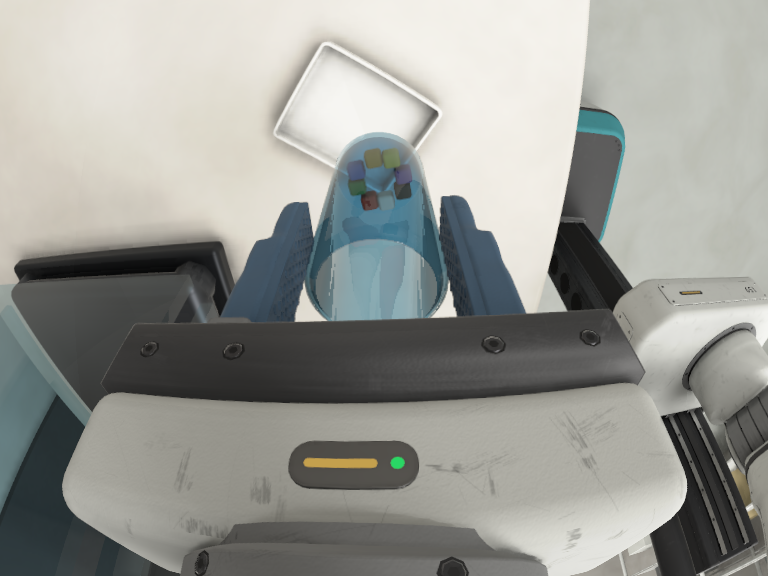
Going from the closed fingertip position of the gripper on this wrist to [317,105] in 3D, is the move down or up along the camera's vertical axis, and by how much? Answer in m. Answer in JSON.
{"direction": "up", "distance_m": 0.189}

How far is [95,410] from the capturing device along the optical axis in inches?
2.37

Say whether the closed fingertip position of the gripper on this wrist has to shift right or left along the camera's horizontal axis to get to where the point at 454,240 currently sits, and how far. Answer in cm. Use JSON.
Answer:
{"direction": "right", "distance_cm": 2.7}

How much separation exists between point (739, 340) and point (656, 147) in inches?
46.43

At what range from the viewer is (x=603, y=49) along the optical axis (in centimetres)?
104.3

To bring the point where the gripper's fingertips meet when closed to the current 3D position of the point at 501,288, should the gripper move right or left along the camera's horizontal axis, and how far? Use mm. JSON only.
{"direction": "right", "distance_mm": 36}

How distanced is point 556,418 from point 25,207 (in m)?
0.819

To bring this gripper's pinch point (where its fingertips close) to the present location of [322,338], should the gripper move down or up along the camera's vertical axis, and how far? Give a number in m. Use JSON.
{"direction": "down", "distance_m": 0.038}

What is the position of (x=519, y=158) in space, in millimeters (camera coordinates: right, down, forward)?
(177, -169, 475)

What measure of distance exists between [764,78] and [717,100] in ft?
1.142

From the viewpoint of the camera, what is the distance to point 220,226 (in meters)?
0.537

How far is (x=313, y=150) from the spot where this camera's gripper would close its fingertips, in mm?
337

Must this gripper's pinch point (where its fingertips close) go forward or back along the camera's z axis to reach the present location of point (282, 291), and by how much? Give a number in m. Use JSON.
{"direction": "back", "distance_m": 0.048}

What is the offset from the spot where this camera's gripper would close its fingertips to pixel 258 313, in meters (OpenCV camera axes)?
(-0.030, 0.035, -0.059)

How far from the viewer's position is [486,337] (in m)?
0.074

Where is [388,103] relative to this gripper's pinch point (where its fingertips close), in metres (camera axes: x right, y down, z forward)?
(0.009, -0.189, 0.270)

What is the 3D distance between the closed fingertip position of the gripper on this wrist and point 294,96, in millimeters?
324

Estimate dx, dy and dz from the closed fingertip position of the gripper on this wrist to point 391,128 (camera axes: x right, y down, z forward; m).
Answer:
(0.013, -0.164, 0.290)

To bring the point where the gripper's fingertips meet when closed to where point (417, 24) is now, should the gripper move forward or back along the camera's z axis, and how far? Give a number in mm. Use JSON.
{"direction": "forward", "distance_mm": 213}

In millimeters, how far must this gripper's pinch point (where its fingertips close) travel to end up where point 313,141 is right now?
346
